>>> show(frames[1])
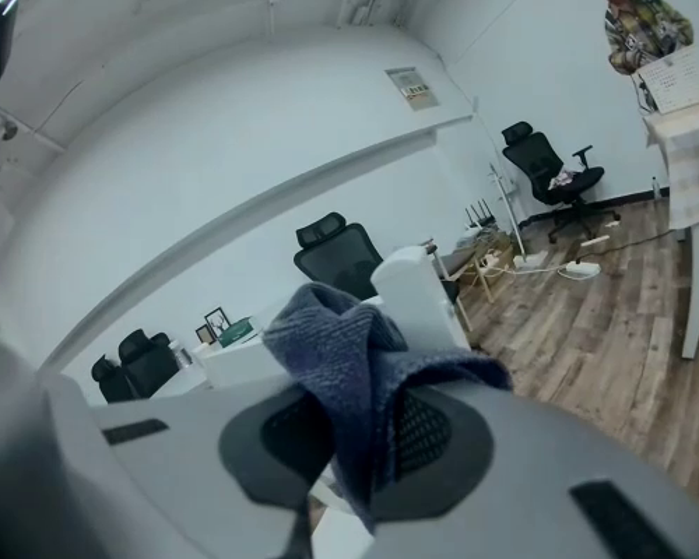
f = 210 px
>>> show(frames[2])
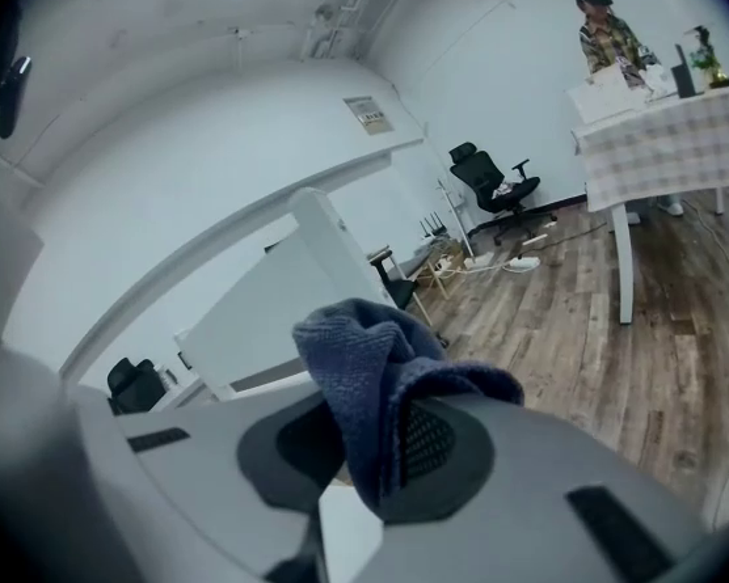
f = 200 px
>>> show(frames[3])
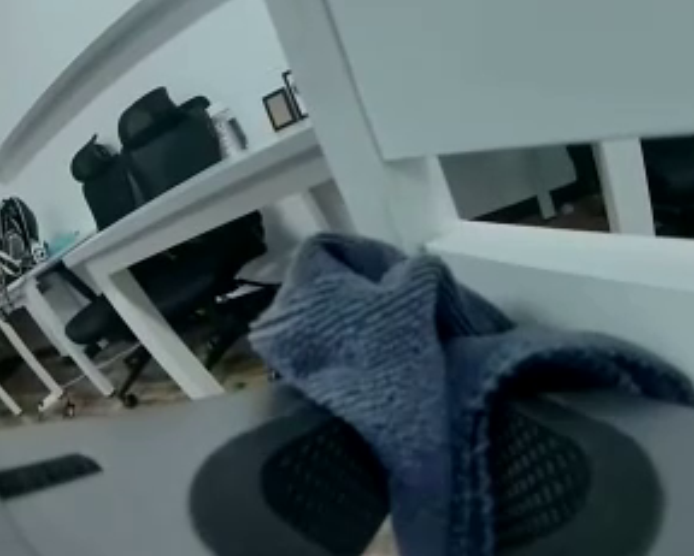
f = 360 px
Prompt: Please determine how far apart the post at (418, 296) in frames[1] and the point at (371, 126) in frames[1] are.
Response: approx 188 cm

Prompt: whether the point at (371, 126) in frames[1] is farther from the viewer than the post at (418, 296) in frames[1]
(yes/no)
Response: Yes

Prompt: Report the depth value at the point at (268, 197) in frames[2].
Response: Close to 137 cm.

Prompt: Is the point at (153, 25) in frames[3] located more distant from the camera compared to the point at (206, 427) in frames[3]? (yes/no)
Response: Yes

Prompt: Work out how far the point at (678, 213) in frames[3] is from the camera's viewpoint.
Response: Estimated at 73 cm.

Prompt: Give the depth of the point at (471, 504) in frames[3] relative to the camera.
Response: 9 cm.

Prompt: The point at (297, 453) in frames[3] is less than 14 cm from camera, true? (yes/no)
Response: Yes

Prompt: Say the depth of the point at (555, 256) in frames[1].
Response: Maybe 119 cm.

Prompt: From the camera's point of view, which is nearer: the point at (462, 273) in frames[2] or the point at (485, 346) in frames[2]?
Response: The closer one is the point at (485, 346) in frames[2].

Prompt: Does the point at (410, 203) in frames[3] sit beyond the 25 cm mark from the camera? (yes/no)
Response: No

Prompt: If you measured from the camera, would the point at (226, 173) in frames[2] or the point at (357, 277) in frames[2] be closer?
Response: The point at (357, 277) in frames[2] is nearer.

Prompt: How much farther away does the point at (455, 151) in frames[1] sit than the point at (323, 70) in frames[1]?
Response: It's 42 cm farther away.

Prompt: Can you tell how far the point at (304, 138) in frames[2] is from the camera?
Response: The camera is 145 cm from the point at (304, 138) in frames[2].

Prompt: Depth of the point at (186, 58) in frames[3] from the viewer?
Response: Roughly 138 cm.

